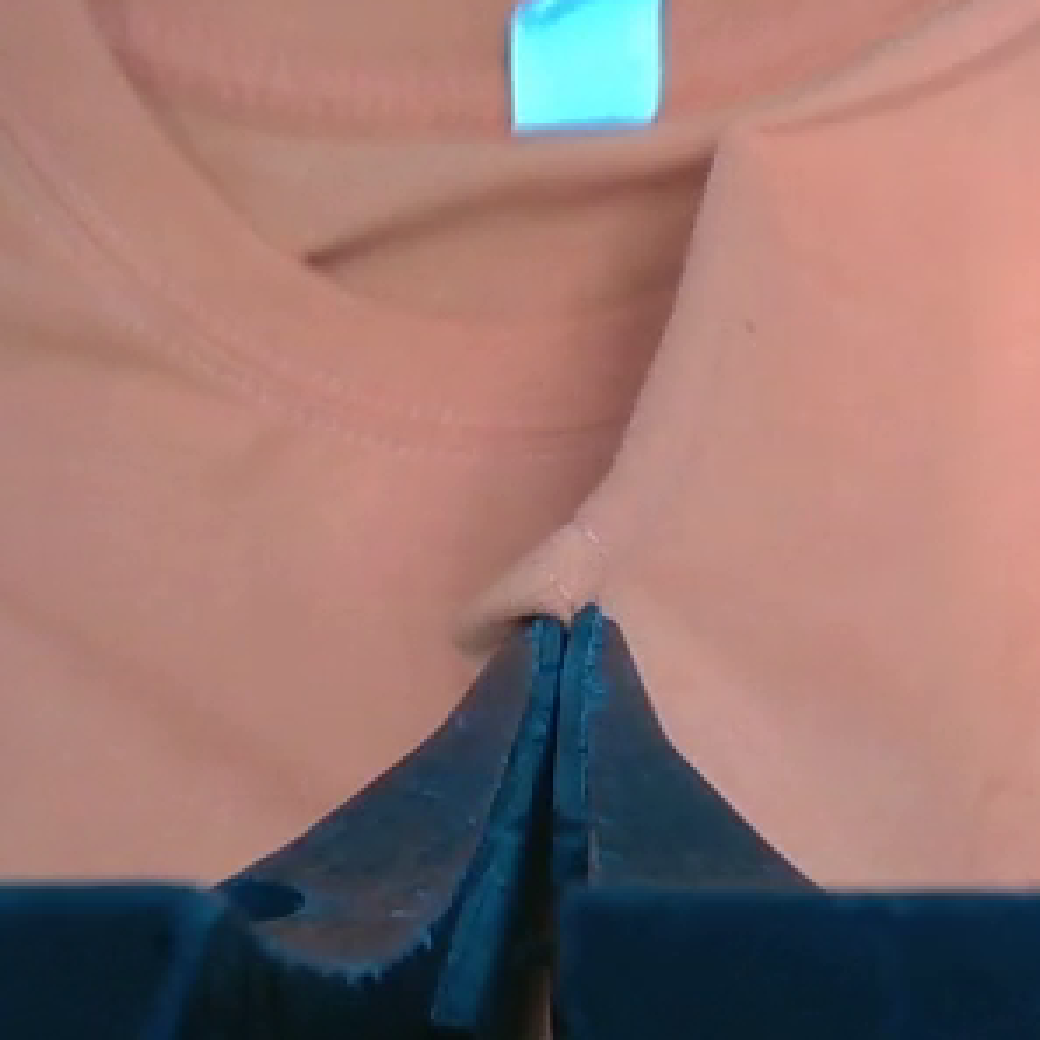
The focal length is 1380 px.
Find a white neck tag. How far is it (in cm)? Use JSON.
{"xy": [590, 40], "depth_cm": 23.5}
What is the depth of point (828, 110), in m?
0.239
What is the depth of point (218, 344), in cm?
22.7
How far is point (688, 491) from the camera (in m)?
0.239
